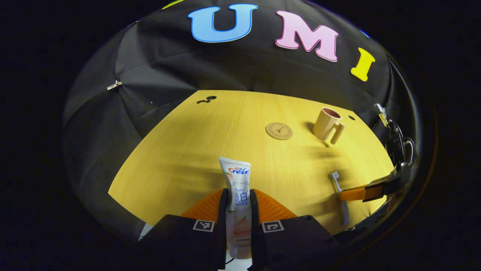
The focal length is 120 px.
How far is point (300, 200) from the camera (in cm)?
20.3
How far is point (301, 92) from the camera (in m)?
0.622
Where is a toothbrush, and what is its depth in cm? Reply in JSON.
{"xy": [335, 178], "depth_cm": 22.9}
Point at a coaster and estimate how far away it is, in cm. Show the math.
Location: (279, 131)
Edges: (265, 127), (292, 134)
Span in pixels = √((292 - 265)² + (134 - 127)²) = 28 px
True span ≈ 9.4 cm
Depth = focal length × true span / span in pixels = 120 × 9.4 / 28 = 40.3 cm
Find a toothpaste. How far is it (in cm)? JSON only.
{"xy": [236, 177], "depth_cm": 13.4}
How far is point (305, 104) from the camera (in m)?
0.597
